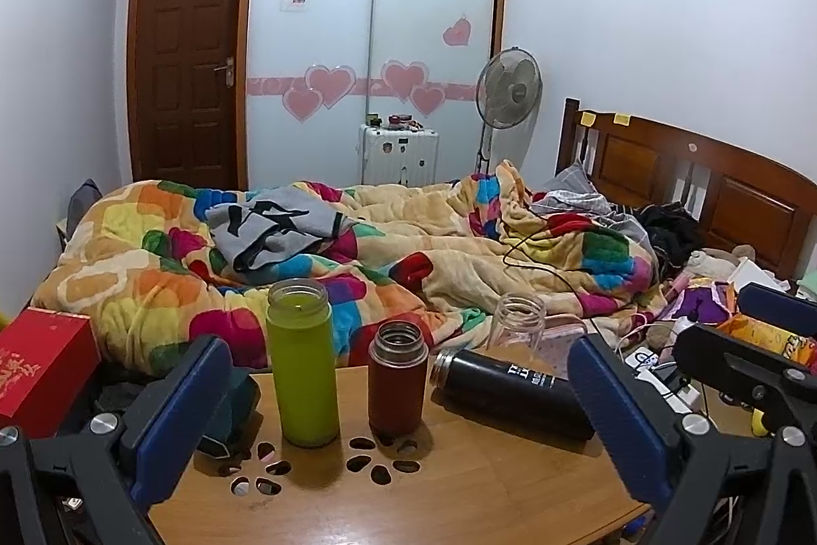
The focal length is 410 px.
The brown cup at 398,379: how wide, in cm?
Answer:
5.9
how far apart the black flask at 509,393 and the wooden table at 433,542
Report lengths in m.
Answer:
0.193
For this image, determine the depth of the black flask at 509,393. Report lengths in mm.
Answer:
420
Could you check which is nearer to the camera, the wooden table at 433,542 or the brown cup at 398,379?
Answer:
wooden table
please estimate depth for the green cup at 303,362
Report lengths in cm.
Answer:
34.6
